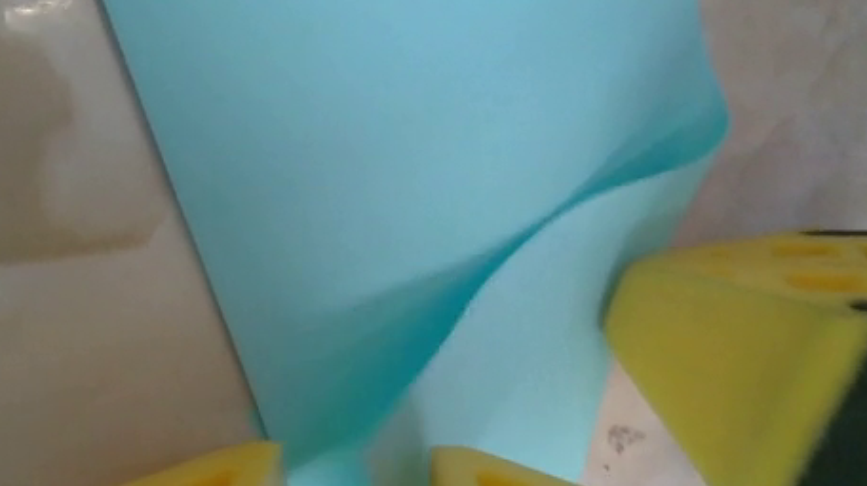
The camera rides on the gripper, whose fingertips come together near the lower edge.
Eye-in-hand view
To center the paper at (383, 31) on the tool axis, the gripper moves 0.3 cm right and 5.1 cm up.
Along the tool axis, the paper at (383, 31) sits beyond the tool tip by 1 inch.
